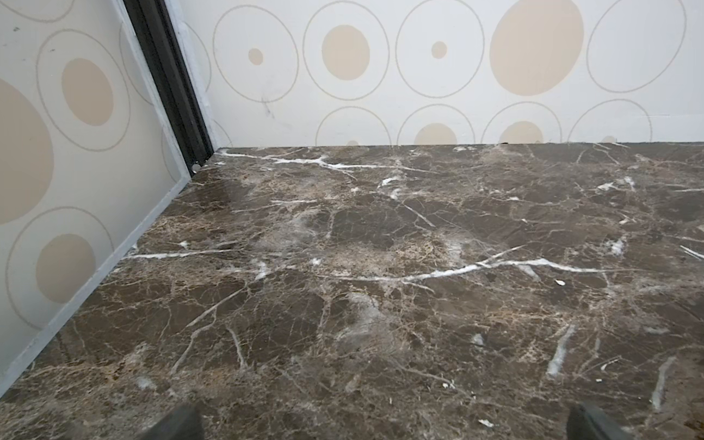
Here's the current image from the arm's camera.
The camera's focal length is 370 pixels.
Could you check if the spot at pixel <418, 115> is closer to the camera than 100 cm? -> Yes
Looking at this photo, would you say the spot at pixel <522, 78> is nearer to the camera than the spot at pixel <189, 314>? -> No
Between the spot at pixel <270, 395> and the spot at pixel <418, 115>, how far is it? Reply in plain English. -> About 36 cm apart.
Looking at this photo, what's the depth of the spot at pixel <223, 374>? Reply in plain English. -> Roughly 23 cm from the viewpoint.
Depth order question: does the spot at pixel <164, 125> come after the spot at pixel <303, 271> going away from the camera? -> Yes
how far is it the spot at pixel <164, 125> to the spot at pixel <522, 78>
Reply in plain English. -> I get 45 cm.
